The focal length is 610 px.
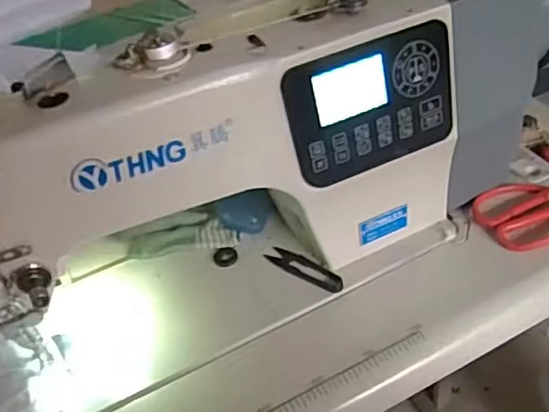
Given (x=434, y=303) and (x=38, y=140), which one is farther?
(x=434, y=303)

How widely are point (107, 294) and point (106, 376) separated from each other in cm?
10.0

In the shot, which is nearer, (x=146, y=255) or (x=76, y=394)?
(x=76, y=394)

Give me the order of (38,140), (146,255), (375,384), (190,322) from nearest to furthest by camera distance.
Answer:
1. (38,140)
2. (375,384)
3. (190,322)
4. (146,255)

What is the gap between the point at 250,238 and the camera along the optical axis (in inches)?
26.34

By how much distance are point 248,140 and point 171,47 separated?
3.28 inches

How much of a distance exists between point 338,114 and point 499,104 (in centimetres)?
20.0

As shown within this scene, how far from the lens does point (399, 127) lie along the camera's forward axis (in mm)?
533

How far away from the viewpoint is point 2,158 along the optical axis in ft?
1.420

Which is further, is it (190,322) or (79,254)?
(79,254)

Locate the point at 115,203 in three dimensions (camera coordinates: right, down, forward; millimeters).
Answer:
(-115, 1, 487)

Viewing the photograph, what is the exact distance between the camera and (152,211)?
50.3 cm

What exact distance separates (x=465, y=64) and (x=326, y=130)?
0.649 feet

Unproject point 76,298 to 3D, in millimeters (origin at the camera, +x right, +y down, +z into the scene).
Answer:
(-194, 96, 642)

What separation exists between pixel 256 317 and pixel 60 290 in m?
0.208

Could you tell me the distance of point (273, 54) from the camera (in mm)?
482

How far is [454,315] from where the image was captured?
0.552m

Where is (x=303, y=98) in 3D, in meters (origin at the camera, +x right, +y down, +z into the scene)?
(0.025, -0.080, 0.493)

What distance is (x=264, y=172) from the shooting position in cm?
51.2

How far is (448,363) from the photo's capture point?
523 millimetres

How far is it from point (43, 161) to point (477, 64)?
402 millimetres

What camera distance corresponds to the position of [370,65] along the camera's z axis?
50.2 centimetres

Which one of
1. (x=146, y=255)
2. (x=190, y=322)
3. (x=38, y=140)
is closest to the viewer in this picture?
(x=38, y=140)
